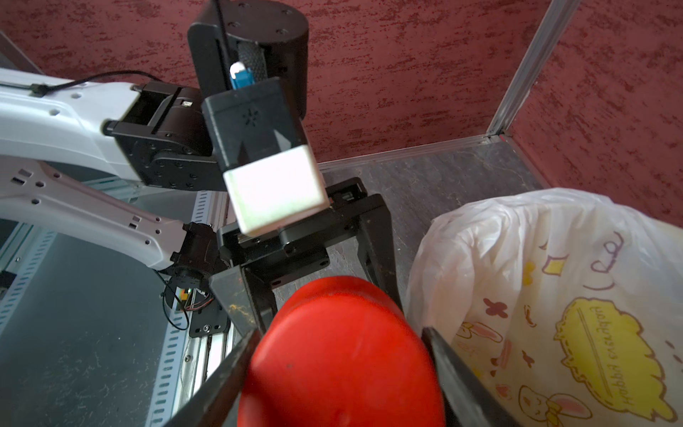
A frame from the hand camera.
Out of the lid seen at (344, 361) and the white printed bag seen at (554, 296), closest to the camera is the lid.
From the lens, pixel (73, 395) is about 40.2 centimetres away.
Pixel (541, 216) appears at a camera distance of 19.3 centimetres.
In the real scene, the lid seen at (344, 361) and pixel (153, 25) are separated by 57.9 centimetres, point to point.
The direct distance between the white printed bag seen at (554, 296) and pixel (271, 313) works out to 25.3 centimetres.
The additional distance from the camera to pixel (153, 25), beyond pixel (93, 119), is 25.0 centimetres.
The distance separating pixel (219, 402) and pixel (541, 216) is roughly 24.0 centimetres.
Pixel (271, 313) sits 16.6 centimetres from the camera.
